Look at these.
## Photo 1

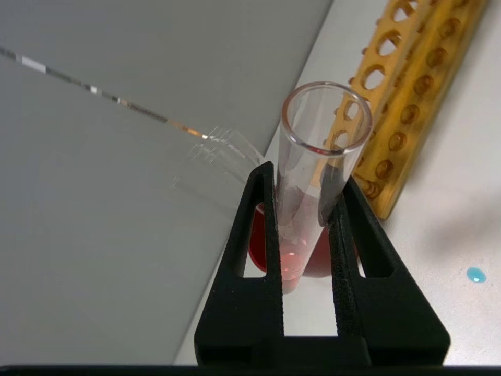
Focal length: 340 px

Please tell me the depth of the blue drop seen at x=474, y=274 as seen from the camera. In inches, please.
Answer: Depth: 10.0 in.
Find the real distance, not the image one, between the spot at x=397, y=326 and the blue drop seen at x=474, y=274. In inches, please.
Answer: Roughly 9.5 in.
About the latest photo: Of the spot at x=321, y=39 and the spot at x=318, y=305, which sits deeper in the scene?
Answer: The spot at x=321, y=39 is more distant.
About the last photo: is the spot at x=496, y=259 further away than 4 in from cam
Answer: yes
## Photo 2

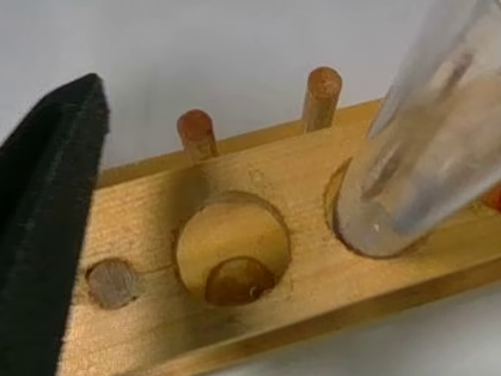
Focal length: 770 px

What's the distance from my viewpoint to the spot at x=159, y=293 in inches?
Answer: 5.8 in, roughly.
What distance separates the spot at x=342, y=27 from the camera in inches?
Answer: It's 10.1 in away.
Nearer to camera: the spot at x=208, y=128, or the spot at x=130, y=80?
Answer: The nearer one is the spot at x=208, y=128.
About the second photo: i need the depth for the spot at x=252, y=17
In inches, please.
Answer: Maybe 10.2 in.
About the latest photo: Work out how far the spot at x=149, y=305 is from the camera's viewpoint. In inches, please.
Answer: The depth is 5.7 in.
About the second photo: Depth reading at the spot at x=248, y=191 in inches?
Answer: The spot at x=248, y=191 sits about 5.9 in away.
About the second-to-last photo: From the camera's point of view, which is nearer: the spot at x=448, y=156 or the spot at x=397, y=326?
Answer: That's the spot at x=397, y=326.
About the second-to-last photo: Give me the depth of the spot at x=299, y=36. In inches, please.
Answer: Its depth is about 18.0 in.
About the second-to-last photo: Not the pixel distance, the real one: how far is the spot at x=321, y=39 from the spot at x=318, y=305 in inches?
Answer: Close to 13.8 in.
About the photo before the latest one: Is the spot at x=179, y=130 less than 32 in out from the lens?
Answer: yes
